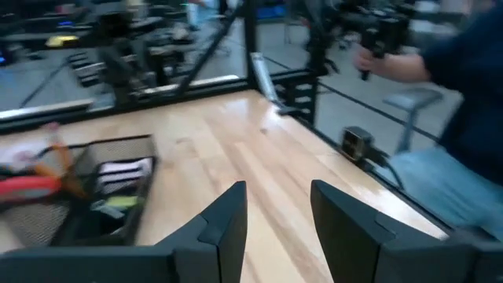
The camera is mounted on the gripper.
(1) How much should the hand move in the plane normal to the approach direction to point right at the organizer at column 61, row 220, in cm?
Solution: 24.9 cm left, 14.1 cm down
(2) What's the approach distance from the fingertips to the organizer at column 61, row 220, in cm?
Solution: around 16.4 cm
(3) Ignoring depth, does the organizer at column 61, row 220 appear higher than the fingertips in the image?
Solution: no
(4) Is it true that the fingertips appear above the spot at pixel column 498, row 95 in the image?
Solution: no
